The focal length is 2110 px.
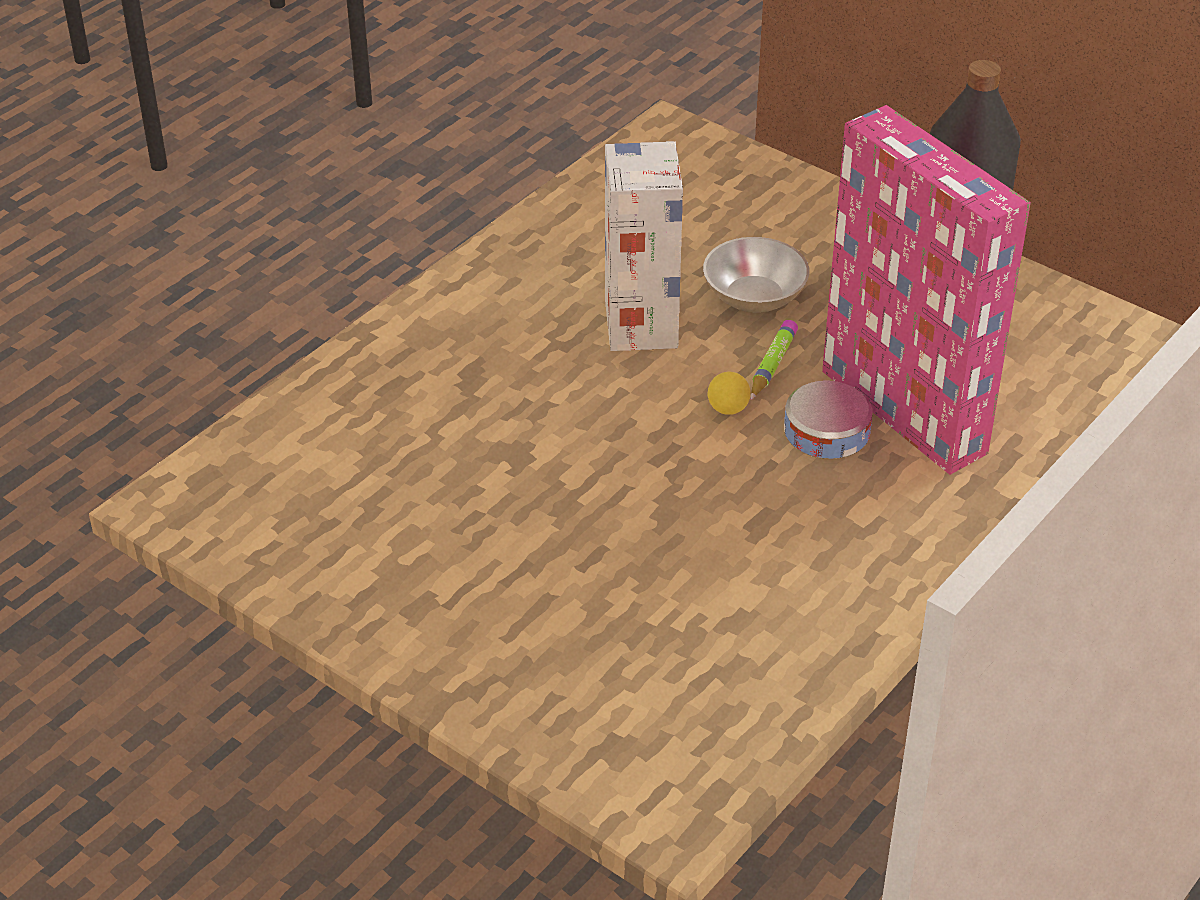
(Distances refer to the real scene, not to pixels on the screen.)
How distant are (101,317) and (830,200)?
135.6cm

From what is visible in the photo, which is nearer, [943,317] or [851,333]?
[943,317]

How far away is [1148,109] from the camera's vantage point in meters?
2.362

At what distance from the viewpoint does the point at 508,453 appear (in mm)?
2065

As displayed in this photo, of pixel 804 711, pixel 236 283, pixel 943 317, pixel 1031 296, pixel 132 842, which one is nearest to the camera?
pixel 804 711

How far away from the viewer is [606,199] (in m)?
2.121

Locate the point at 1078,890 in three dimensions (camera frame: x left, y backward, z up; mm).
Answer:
(-439, -1932, -404)

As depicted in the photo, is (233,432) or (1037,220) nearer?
(233,432)

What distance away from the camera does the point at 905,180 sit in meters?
1.907

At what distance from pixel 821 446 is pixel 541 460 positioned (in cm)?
27.3

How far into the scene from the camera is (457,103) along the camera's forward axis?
12.083ft

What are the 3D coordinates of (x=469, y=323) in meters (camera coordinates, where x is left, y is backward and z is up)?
(0.137, -2.212, 0.133)

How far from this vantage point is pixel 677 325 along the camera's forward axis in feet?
7.087

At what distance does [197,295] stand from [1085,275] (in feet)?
4.674

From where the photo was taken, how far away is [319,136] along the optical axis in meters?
3.610

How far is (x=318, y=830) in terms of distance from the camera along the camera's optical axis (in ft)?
8.313

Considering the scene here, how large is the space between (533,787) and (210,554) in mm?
411
